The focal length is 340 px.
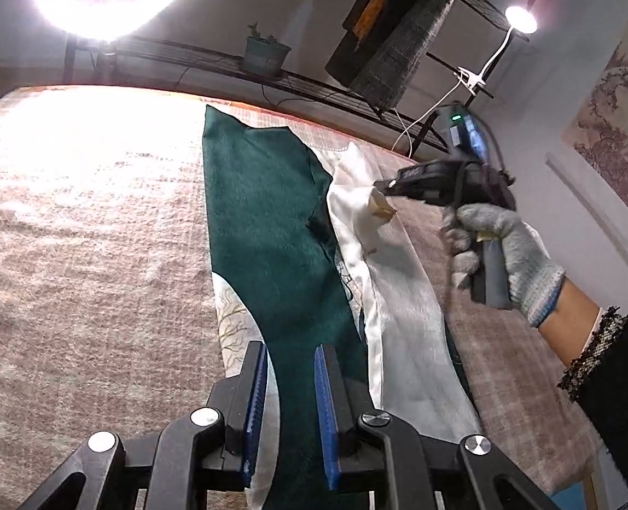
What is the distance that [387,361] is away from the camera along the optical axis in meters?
0.27

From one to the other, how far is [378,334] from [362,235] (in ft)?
0.39

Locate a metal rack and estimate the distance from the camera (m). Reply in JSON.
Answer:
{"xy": [289, 81], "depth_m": 1.048}

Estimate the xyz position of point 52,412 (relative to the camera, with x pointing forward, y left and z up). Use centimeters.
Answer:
(13.9, 15.5, -9.3)

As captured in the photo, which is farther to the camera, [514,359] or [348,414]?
[514,359]

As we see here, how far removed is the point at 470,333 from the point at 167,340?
0.31m

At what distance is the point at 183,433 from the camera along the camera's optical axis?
0.07 m

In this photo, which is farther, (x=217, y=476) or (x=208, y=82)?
(x=208, y=82)

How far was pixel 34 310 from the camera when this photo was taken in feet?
0.57

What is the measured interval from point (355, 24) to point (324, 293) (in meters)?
0.97

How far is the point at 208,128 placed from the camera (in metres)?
0.39

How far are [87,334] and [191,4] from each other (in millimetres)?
1389

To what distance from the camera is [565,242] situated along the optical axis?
1.05 m

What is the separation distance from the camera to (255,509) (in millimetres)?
153

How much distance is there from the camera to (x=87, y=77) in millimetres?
931

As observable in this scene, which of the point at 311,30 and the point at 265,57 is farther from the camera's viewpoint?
the point at 311,30

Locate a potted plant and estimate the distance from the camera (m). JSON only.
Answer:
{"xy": [267, 54], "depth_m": 0.905}

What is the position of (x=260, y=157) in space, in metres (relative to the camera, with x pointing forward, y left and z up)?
(0.404, 0.066, 0.121)

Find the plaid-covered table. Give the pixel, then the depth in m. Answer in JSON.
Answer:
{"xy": [32, 273], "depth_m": 0.190}

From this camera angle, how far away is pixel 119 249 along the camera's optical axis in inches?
9.37
